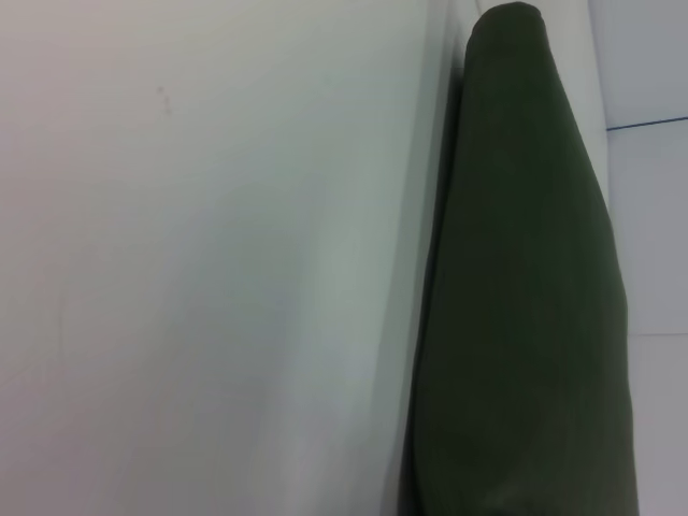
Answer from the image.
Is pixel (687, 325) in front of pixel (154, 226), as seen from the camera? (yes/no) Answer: No.
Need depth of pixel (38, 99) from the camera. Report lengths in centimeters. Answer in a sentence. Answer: That's 9.3 cm.
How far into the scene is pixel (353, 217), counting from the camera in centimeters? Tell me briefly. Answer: 18.9 cm or so.
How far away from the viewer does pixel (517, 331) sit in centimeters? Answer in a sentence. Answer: Its depth is about 20.8 cm.
